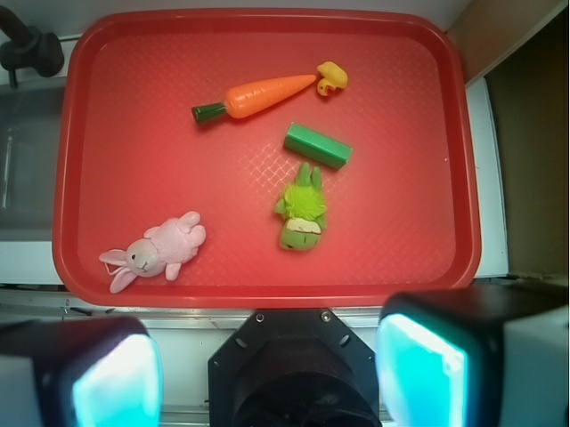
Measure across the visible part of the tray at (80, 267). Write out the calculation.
Physical span ≈ 40.8 cm
Edge pixels: (58, 159), (472, 159)
Apparent span = 472 - 58 = 414 px
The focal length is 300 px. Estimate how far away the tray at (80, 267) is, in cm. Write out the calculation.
Distance from the camera = focal length * physical span / apparent span = 300 * 40.8 / 414 = 29.6 cm
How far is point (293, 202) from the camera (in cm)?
25.6
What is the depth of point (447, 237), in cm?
29.5
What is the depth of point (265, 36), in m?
0.302
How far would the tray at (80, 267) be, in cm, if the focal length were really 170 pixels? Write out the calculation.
Distance from the camera = focal length * physical span / apparent span = 170 * 40.8 / 414 = 16.8 cm
